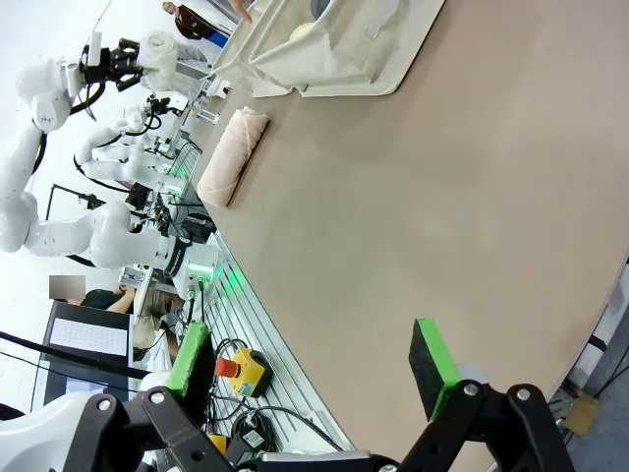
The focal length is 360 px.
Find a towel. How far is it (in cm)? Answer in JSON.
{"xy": [246, 128], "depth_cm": 68.4}
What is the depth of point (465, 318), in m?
0.244
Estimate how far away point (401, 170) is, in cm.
35.1
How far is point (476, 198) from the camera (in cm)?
26.7
